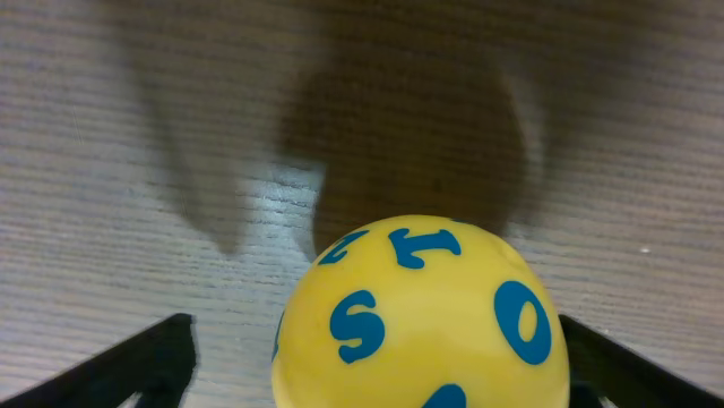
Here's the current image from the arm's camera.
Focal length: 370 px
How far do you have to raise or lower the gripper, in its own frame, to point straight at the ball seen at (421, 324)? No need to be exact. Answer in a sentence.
In the gripper's frame, the ball seen at (421, 324) sits relative to its pointing line, up or down, at 3 centimetres up.
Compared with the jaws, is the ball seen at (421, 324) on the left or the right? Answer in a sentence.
Relative to my fingers, the ball seen at (421, 324) is on my right.
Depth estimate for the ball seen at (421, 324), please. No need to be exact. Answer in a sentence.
The ball seen at (421, 324) is at a depth of 6 centimetres.
